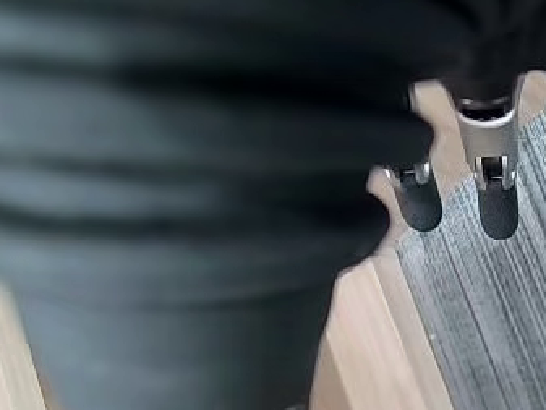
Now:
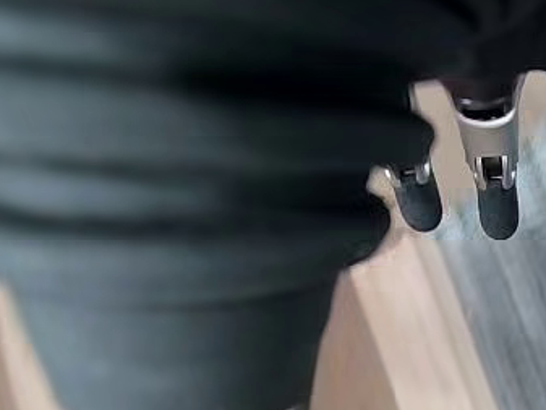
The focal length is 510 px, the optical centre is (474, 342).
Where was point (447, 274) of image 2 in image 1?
[410, 294]
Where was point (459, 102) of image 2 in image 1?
on the gripper
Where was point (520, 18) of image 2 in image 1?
on the gripper
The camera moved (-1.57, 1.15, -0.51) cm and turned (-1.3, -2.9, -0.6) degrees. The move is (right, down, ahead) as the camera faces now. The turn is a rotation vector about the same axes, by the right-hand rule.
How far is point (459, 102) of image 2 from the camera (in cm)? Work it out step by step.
In image 1: it moves with the camera, so can't triangulate
Depth: about 12.2 cm
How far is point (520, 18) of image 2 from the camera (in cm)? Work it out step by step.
In image 1: it moves with the camera, so can't triangulate
Depth: about 6.7 cm
